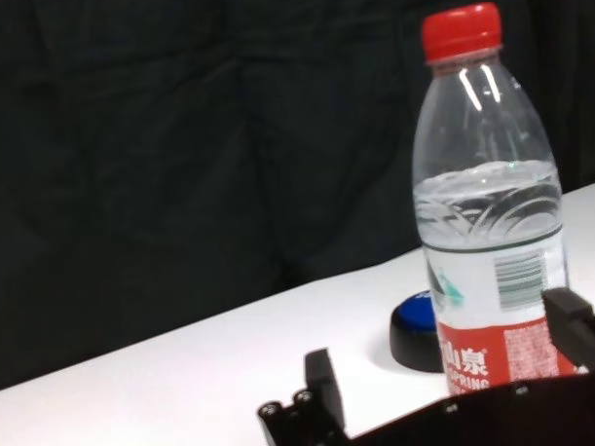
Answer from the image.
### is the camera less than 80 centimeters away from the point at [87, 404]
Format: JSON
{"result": true}

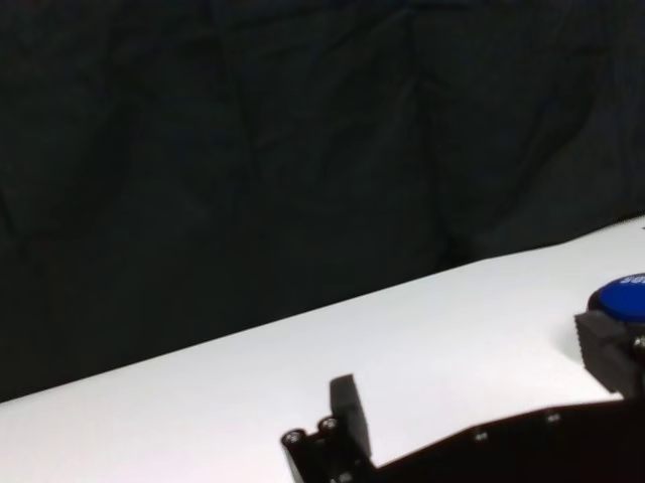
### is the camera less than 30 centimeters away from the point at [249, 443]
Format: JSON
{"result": false}

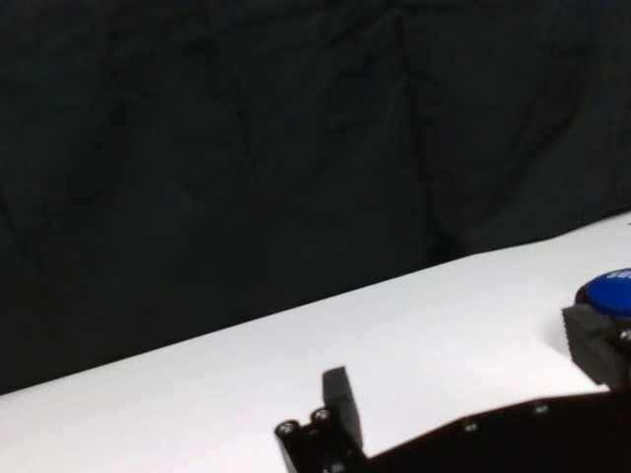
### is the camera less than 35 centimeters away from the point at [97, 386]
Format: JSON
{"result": false}

